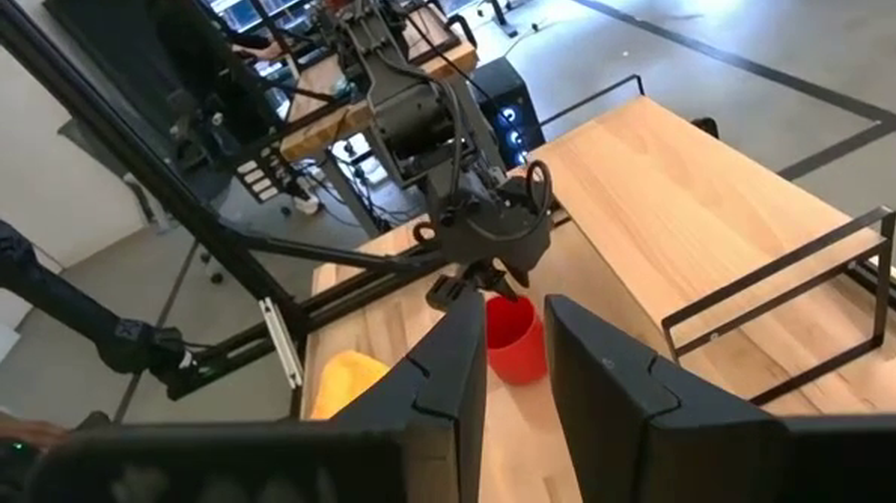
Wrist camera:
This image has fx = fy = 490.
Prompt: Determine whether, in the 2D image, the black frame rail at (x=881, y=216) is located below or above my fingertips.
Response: above

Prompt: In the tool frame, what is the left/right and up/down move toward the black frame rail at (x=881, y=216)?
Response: right: 30.8cm and down: 6.9cm

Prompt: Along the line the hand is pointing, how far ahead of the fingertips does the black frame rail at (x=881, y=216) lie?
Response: ~26.9cm

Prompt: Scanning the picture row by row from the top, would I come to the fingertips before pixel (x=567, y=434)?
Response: yes

